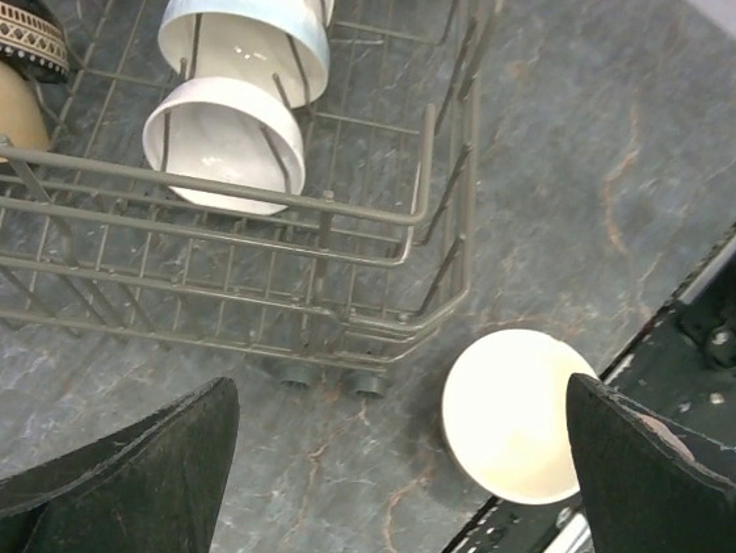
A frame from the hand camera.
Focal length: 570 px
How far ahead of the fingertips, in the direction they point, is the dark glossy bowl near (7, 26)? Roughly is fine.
about 294mm
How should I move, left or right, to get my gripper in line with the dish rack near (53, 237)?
left
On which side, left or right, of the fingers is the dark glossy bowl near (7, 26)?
left
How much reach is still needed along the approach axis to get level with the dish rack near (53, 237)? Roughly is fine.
about 246mm
